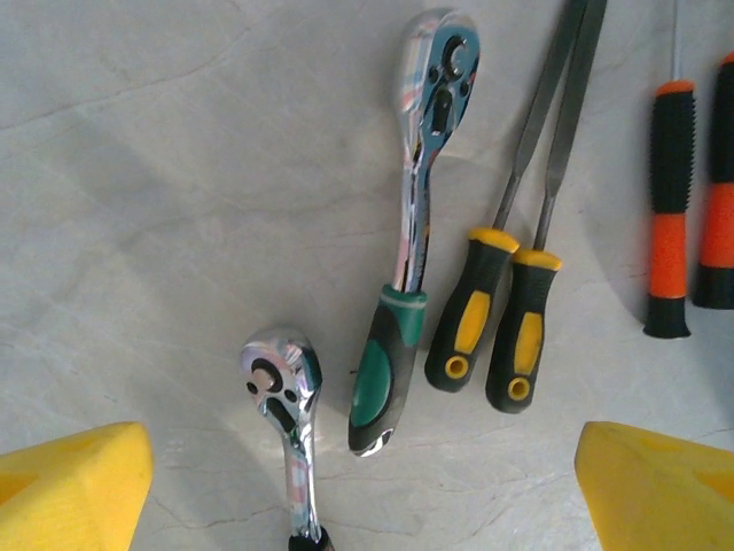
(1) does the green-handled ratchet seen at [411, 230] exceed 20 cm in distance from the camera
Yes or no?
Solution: No
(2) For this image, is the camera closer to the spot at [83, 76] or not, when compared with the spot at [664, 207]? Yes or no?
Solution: Yes
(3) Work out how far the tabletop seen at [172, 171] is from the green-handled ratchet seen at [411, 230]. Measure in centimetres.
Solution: 8.3 cm
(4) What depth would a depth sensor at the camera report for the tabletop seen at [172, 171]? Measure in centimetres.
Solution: 15.1 cm
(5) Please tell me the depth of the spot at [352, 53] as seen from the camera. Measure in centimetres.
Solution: 15.1 cm
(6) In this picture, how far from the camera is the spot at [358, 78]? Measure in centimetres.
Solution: 15.2 cm
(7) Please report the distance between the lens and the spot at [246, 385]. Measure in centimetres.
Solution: 16.8 cm
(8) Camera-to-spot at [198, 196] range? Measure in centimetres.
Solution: 15.3 cm
